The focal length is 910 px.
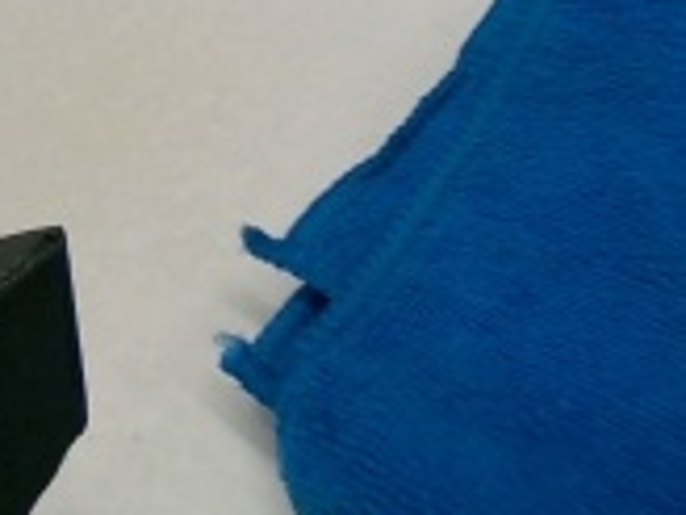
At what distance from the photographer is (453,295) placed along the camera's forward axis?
0.15m

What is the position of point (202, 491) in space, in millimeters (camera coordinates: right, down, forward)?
(-24, 40, 162)

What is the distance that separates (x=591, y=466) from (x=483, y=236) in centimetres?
4.5

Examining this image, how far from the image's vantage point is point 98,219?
0.20 meters

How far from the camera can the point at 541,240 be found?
16.0 cm

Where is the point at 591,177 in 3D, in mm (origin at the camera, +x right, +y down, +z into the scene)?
(46, -15, 165)

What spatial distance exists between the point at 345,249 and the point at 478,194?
2.7 centimetres

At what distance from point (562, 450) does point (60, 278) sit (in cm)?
8.3

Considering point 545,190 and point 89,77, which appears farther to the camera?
point 89,77

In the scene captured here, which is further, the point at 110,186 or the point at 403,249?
the point at 110,186

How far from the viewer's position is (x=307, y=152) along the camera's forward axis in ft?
0.66

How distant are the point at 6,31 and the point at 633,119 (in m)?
0.17

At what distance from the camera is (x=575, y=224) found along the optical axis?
161mm

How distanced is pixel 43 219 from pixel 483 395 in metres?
0.11

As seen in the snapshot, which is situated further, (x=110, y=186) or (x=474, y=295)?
(x=110, y=186)

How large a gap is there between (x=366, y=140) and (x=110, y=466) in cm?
8.4

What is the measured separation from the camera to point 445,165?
0.561ft

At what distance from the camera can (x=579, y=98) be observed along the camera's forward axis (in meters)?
0.17

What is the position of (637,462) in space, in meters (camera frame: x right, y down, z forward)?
(0.045, 0.031, 0.136)

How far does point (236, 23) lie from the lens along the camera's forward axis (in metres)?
0.23

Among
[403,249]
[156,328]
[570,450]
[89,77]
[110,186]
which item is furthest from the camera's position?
[89,77]

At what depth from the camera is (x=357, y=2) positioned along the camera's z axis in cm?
22.7

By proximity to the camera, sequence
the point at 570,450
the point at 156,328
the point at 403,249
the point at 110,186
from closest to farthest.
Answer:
the point at 570,450, the point at 403,249, the point at 156,328, the point at 110,186
